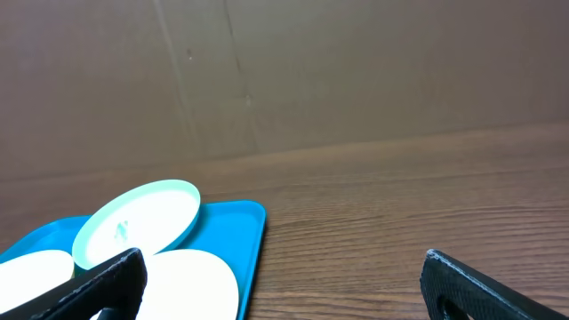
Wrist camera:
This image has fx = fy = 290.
| the cyan plate seen at (138,221) depth from viewpoint | 46.1 cm |
| the white plate seen at (192,284) observed depth | 33.1 cm |
| farther item, the spot at (18,130) vs the spot at (366,286) | the spot at (18,130) |
